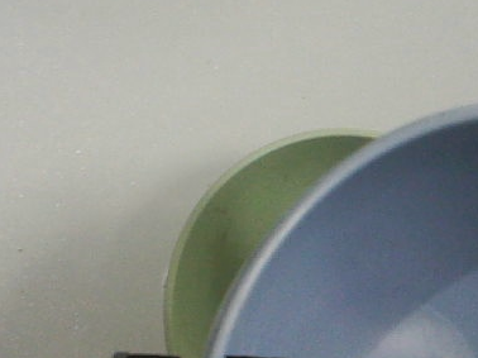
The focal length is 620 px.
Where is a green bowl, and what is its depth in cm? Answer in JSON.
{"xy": [259, 189], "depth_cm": 22.4}
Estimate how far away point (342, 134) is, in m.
0.214
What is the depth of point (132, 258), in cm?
27.0
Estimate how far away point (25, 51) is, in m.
0.278
